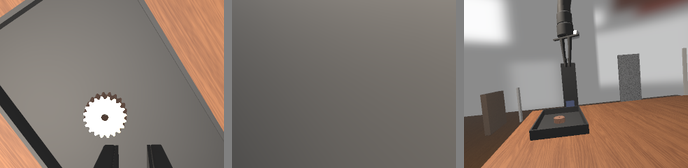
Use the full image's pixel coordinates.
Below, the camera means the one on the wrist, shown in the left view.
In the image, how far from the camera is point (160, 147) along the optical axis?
12.7 cm

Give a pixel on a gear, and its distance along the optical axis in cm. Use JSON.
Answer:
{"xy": [104, 121], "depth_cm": 32.6}

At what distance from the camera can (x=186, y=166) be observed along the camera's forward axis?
1.150 ft

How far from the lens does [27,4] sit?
29.8cm

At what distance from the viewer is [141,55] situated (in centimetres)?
32.7

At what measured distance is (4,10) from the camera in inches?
12.95

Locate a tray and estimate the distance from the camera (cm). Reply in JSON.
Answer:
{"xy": [85, 60], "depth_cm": 33.2}

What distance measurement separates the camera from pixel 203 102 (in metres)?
0.307
